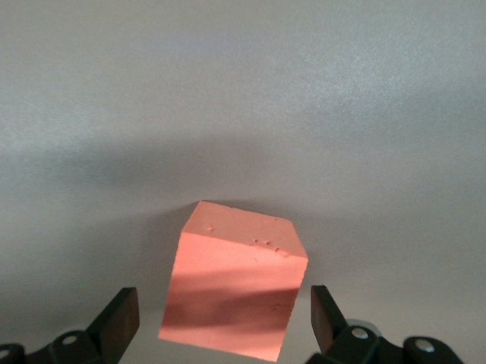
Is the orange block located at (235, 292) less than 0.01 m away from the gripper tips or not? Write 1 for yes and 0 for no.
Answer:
0
